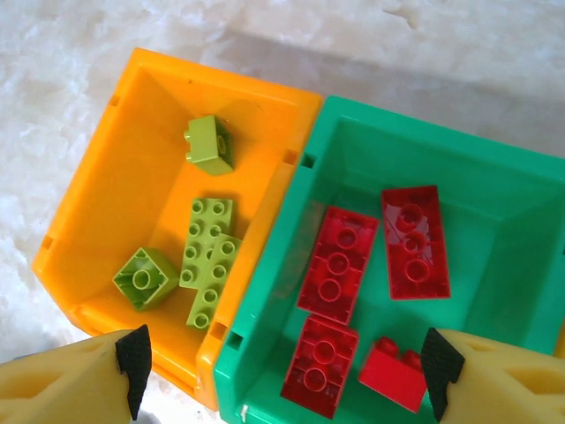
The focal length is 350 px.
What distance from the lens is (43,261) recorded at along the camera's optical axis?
0.192 metres

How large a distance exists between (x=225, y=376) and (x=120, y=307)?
11.1 cm

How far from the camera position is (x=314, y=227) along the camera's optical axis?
19.6 cm

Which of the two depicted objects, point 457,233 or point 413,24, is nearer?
point 457,233

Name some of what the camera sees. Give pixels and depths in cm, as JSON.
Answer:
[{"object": "orange bin", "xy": [96, 202], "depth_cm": 20.6}, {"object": "green bin", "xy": [372, 150], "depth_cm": 18.5}]

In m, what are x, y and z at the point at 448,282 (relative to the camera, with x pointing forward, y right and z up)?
(0.188, 0.090, -0.036)

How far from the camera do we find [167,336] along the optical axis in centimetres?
21.5

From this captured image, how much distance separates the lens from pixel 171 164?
0.256 meters

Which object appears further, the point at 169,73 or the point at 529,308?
the point at 169,73

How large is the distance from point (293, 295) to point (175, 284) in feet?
0.288

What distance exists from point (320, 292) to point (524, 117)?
171mm

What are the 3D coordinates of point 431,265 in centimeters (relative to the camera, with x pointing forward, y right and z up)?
(19.3, 8.3, -2.8)

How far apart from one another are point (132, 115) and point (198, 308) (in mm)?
126

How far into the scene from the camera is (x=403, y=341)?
209 millimetres

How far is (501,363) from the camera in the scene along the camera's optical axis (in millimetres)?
70

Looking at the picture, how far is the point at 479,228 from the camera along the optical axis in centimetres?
20.8

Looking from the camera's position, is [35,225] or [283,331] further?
[35,225]

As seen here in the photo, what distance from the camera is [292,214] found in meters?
0.161
